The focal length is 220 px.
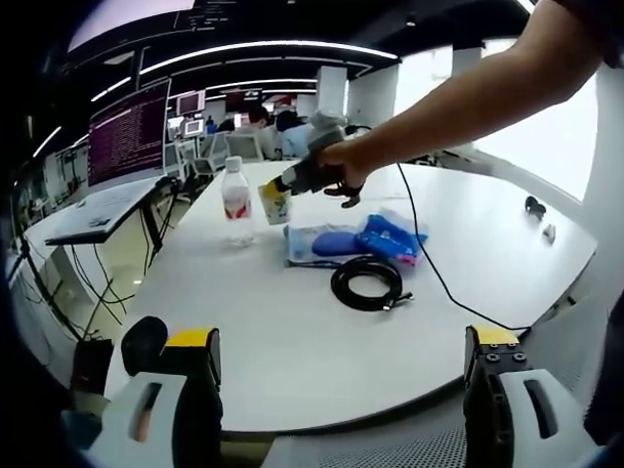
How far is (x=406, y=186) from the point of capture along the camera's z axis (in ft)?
2.558

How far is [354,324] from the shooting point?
27.3 centimetres

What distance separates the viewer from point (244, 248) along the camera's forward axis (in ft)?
1.418

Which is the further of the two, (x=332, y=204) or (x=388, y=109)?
(x=388, y=109)

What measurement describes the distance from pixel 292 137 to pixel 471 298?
2162 millimetres

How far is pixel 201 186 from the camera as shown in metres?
2.800

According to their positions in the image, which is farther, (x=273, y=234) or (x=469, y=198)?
(x=469, y=198)

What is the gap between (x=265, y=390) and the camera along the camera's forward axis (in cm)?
19.1

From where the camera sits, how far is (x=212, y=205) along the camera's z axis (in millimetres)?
630

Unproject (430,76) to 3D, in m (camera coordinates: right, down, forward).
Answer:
(2.001, -2.850, 2.665)

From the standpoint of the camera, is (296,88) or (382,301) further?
(296,88)

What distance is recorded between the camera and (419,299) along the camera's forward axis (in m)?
0.305

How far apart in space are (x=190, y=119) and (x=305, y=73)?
4.014 metres

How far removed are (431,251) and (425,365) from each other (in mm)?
276

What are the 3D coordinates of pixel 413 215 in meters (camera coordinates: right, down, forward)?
(0.289, -0.054, 0.574)

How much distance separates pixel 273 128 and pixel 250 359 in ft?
7.492

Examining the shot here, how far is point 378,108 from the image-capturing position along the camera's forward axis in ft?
15.018

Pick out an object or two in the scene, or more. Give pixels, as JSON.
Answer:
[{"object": "bright window", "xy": [545, 140]}]
